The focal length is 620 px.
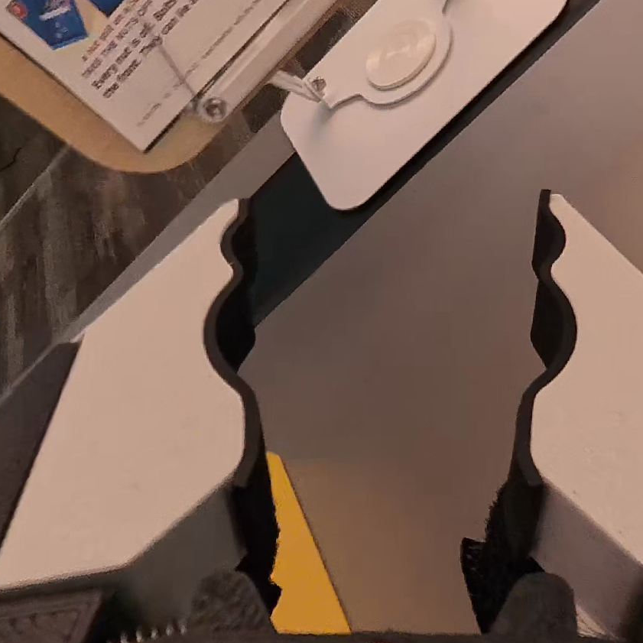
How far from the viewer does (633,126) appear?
0.314m

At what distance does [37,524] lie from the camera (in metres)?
0.074

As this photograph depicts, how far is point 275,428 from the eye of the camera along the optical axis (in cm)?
42.6

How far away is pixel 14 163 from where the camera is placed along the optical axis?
323.6 centimetres

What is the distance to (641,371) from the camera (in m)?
0.081

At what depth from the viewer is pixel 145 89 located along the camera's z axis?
330mm

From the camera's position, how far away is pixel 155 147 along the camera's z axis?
1.165 feet
